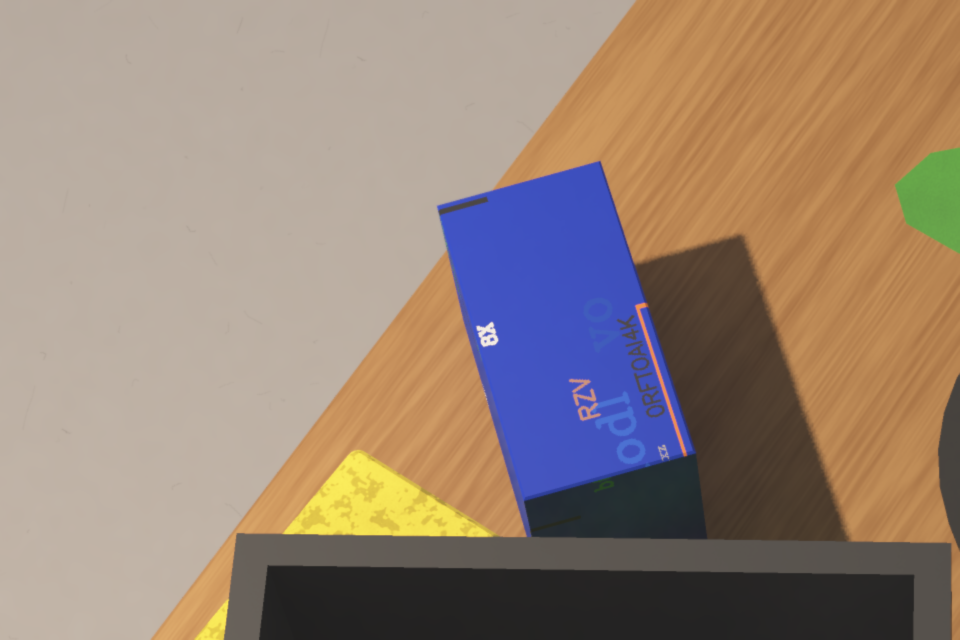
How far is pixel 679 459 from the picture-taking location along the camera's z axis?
118.6cm

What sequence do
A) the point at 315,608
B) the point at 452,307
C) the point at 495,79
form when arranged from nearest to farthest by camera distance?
the point at 315,608, the point at 452,307, the point at 495,79

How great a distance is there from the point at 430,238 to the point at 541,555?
137.8 cm

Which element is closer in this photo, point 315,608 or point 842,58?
point 315,608

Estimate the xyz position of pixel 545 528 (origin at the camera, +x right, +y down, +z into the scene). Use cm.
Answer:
(2.2, 6.9, 120.3)

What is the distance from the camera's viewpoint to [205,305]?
93.61 inches

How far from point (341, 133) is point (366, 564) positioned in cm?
143.2

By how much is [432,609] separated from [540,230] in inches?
9.08

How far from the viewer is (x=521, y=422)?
1198 millimetres

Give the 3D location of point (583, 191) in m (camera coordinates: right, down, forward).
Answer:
(0.035, -0.044, 1.241)

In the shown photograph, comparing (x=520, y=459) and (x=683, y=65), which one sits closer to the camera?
(x=520, y=459)

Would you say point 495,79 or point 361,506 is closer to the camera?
point 361,506

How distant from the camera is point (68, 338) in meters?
2.377

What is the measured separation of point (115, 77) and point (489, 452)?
124.1 cm

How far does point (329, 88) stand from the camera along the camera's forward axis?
2455mm

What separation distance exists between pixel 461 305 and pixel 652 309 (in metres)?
0.073

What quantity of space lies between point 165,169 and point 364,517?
1.217m

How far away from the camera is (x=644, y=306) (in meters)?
1.215

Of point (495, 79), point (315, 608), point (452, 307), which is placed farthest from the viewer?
point (495, 79)

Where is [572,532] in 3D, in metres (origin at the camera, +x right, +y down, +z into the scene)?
(0.031, 0.071, 1.210)

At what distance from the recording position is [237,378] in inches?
92.38

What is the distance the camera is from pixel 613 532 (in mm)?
1217

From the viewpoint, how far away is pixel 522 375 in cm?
120.7
